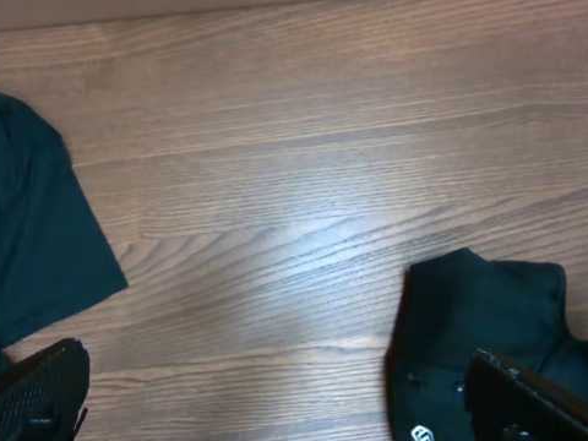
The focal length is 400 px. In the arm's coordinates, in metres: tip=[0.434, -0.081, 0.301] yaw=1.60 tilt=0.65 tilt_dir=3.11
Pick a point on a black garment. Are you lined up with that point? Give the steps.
Black garment: at (1, 263)
Spot straight below the gripper: (263, 313)
Offset right in the picture ≈ -0.259 m
Offset up in the picture ≈ 0.045 m
Picture right, in the arm's axes = (cos(yaw), sin(yaw)) = (cos(1.60), sin(1.60)) = (-0.029, 1.000)
Picture up, in the arm's axes = (-sin(yaw), cos(yaw)) = (-1.000, -0.029)
Move = offset right × picture right + offset up × picture up = -0.259 × (-0.029, 1.000) + 0.045 × (-1.000, -0.029) = (-0.037, -0.260) m
Goal = tip + move = (0.434, -0.081) + (-0.037, -0.260) = (0.397, -0.341) m
Distance to move = √((-0.037)² + (-0.260)²) = 0.263 m
Lined up (within 0.02 m)? 0.263 ≥ 0.02, so no
